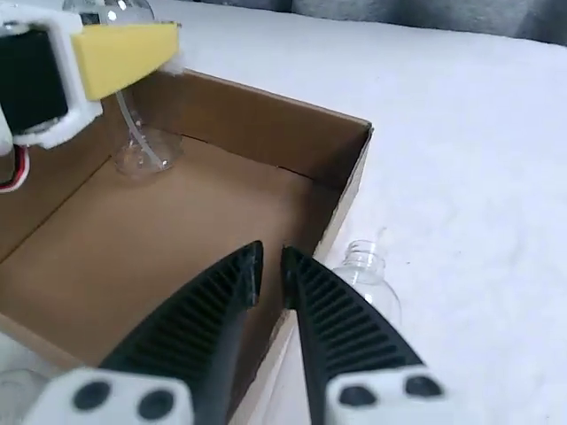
I'm trying to tell which is farther from the camera, the point at (41, 210) or the point at (190, 373).
Answer:
point at (41, 210)
In this picture, how far from the camera is the point at (99, 321) (cm)? Leave out the unit.
Answer:
19.6
how far is it the point at (54, 250) to the point at (162, 318)
Use cm. Leave out the unit.
Answer:
16.1
Estimate the distance from the camera to the point at (54, 250). Use cm. Leave out the unit.
Answer:
22.1
farther from camera: the point at (162, 318) or the point at (462, 127)?
Answer:
point at (462, 127)
How far are the point at (41, 210) and the point at (462, 127) from each other (cm)? Leave out the unit.
Answer:
30.0
distance the point at (99, 321) and the point at (348, 85)
Use cm. Leave out the unit.
Answer:
27.0
